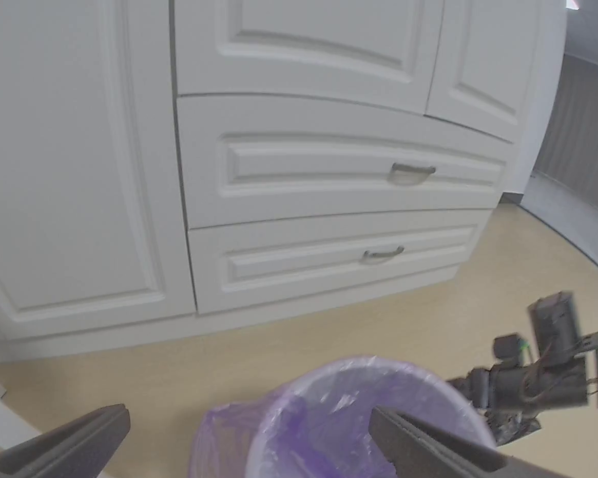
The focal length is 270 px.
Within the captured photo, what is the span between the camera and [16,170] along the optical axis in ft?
0.708

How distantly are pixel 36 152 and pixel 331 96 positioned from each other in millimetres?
391

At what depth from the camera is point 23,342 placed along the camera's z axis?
321 millimetres

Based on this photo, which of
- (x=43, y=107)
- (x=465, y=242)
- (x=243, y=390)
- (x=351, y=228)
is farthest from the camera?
(x=465, y=242)

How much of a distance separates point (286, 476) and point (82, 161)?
414 millimetres

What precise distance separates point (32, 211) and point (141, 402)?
364mm

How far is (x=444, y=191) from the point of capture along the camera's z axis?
55.7 cm

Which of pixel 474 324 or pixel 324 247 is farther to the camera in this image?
pixel 474 324

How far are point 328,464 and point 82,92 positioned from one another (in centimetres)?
52.0

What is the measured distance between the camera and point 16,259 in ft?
0.846

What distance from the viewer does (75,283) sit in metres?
0.325

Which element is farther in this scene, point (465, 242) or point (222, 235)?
point (465, 242)

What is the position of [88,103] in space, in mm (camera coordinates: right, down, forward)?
(-230, -167, 232)

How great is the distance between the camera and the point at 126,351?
0.437m

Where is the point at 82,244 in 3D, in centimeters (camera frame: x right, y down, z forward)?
(-30.7, -0.1, 30.5)

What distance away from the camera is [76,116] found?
0.231 metres

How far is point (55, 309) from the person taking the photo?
12.85 inches

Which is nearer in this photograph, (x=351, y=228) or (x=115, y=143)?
(x=115, y=143)

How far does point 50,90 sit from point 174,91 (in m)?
0.147

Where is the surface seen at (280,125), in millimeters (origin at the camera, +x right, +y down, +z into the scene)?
(-21, -153, 351)

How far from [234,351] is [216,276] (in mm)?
176

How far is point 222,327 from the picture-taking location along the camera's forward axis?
1.715ft

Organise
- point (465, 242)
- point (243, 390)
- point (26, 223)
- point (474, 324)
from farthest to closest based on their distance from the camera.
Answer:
1. point (465, 242)
2. point (474, 324)
3. point (243, 390)
4. point (26, 223)
